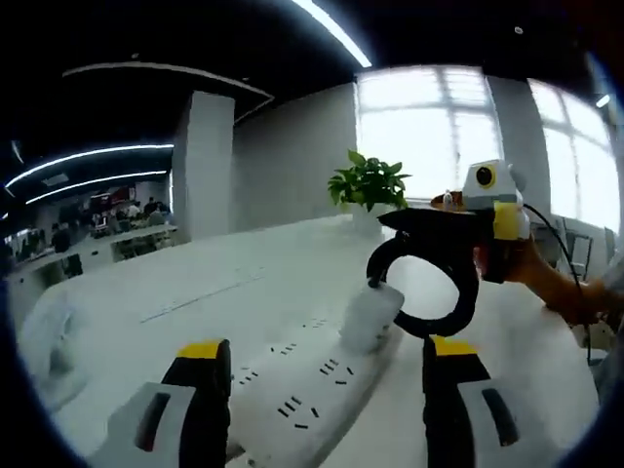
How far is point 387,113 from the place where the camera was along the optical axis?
1.998 meters

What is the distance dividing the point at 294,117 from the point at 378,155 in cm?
143.4

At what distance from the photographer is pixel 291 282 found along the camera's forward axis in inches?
14.85

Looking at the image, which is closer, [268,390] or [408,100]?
[268,390]

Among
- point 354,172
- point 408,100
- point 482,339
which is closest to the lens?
point 482,339

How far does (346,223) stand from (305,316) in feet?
3.084

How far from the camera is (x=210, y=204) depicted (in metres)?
2.367

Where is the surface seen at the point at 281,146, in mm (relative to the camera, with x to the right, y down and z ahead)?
(-606, -1488, 2855)

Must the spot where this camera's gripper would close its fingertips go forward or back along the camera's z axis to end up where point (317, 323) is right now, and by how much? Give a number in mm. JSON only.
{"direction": "forward", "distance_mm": 67}

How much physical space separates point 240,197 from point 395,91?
3.072 metres

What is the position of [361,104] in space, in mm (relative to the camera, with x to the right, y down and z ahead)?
(507, -1763, 2139)

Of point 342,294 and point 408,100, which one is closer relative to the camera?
point 342,294

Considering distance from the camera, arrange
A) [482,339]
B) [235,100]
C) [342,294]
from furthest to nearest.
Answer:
1. [235,100]
2. [342,294]
3. [482,339]

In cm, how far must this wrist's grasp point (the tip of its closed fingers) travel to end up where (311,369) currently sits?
3.9

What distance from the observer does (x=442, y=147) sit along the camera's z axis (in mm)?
1769

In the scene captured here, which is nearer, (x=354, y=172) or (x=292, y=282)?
(x=292, y=282)

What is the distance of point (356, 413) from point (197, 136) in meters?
2.921

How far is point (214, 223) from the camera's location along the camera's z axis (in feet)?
8.065

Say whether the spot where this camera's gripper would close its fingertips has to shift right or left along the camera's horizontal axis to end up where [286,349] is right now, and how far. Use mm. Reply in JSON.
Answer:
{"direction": "left", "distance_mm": 26}

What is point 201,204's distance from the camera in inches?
88.74

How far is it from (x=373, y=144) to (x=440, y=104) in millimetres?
981

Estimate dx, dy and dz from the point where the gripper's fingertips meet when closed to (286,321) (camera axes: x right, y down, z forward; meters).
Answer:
(-0.042, 0.048, 0.126)

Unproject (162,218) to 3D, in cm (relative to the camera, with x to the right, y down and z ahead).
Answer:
(-229.2, -36.9, 231.5)

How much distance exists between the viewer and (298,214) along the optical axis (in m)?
2.915

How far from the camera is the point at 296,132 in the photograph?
2.666m

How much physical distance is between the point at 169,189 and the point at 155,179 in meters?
0.504

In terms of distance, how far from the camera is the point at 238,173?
3.465 meters
